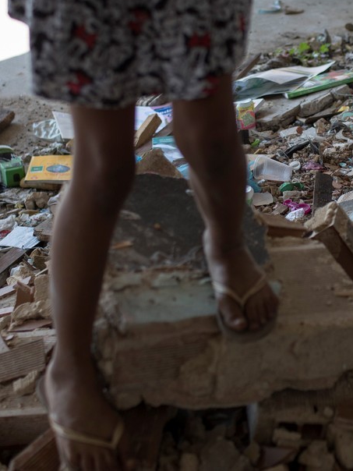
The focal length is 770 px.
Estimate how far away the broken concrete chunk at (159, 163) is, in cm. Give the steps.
Edge pixels: (136, 171), (182, 176)
True size ≈ 15.8 cm
Size in pixels = sqrt((182 - 136)^2 + (176 - 171)^2) = 46 px
Distance = focal length * true size / size in pixels = 770 * 15.8 / 46 = 264.5 cm
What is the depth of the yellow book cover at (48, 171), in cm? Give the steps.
Edge pixels: (26, 171), (71, 172)
True size ≈ 22.0 cm
Size in pixels = sqrt((71 - 26)^2 + (172 - 171)^2) = 45 px
Distance = focal length * true size / size in pixels = 770 * 22.0 / 45 = 376.4 cm
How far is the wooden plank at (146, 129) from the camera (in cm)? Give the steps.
Edge pixels: (159, 116), (134, 148)
True size ≈ 20.4 cm
Size in pixels = sqrt((159 - 134)^2 + (148 - 116)^2) = 41 px
Distance = focal length * true size / size in pixels = 770 * 20.4 / 41 = 383.1 cm
